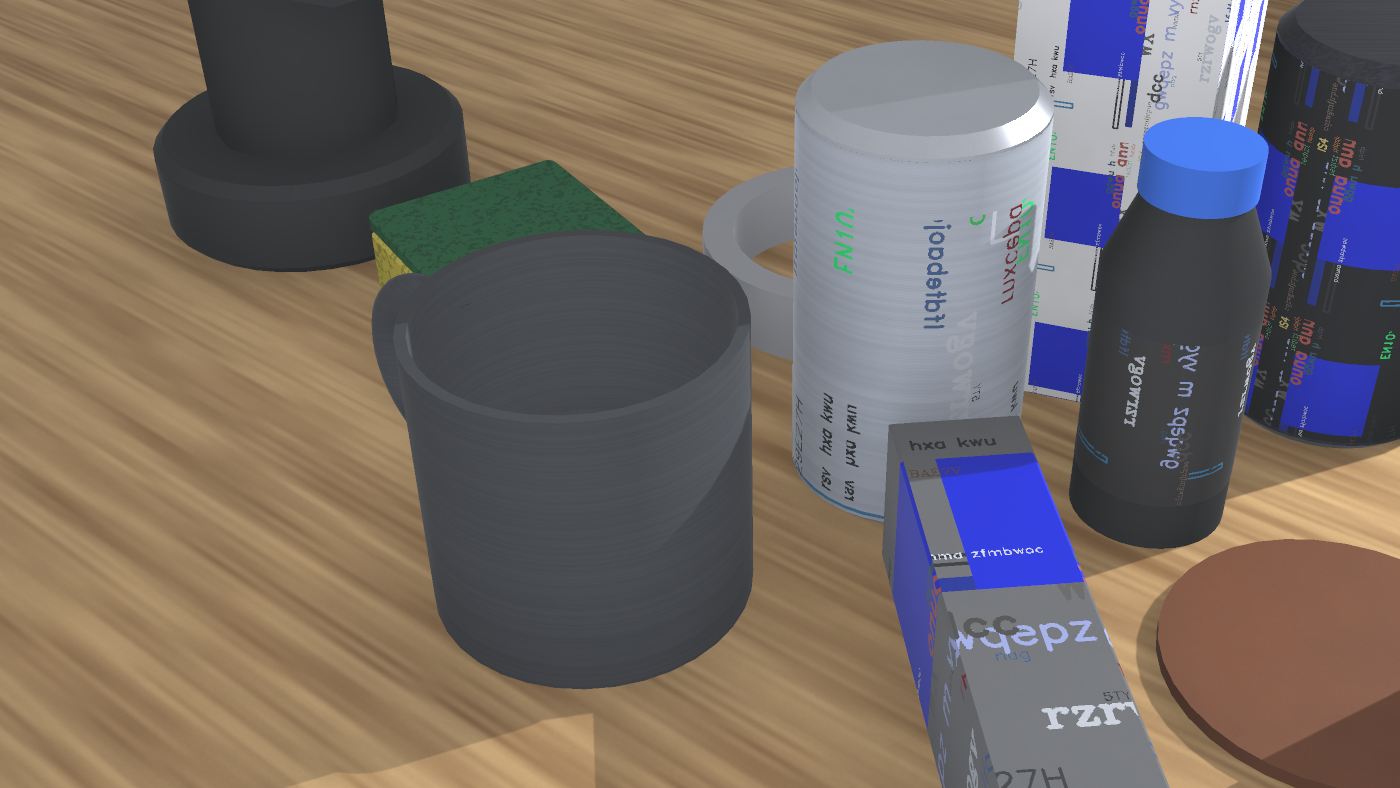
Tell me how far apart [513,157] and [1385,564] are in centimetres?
36.8

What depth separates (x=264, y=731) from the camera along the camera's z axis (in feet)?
1.322

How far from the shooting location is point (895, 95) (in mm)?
410

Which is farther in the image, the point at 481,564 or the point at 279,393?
the point at 279,393

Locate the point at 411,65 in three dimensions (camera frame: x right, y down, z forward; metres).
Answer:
(-0.130, -0.149, 0.733)

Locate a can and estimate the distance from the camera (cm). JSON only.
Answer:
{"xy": [910, 251], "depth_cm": 40.5}

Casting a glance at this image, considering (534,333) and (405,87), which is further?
(405,87)

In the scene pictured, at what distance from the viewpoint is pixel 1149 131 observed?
0.408 meters

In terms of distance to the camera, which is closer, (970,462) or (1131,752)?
(1131,752)

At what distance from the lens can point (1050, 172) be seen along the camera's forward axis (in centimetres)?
46.7

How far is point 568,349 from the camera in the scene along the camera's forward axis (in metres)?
0.453

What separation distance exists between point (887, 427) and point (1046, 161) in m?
0.082

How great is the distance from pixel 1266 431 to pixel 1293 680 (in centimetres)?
11.1

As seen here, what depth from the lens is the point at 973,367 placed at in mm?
428

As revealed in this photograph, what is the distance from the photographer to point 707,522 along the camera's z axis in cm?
39.8

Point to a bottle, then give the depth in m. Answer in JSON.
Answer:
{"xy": [1173, 338], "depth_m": 0.411}

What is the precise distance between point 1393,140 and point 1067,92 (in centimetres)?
8.6

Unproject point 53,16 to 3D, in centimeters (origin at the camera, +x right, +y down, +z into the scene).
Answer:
(-31.6, -18.4, 79.2)

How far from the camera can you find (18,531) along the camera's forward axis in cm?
46.9
